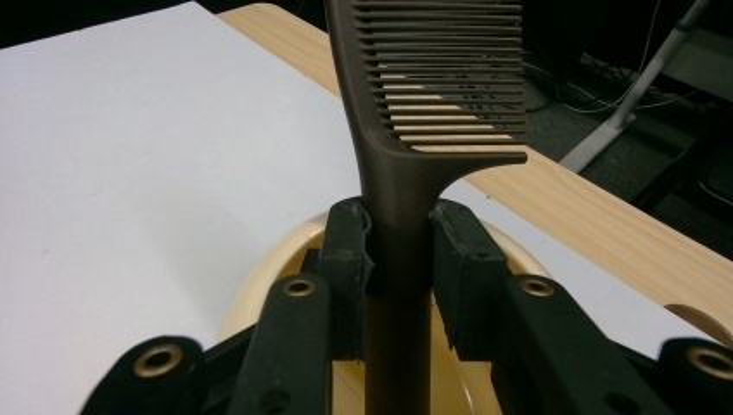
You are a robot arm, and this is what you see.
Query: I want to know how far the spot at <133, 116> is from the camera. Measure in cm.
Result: 29.1
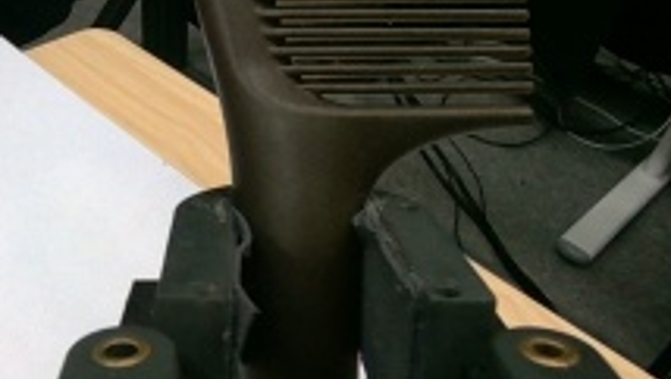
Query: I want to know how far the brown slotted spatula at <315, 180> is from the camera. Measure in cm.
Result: 8.2
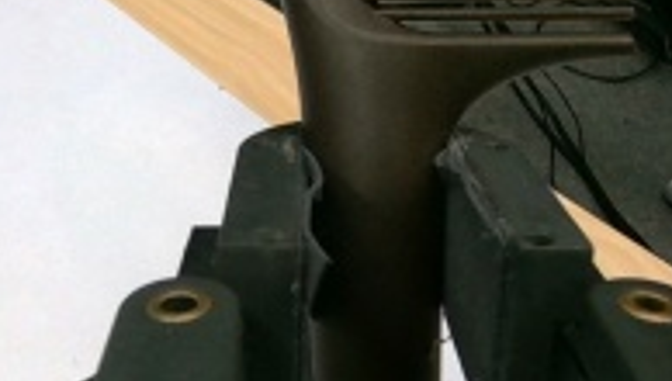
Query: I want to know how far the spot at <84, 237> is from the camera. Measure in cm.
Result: 33.0
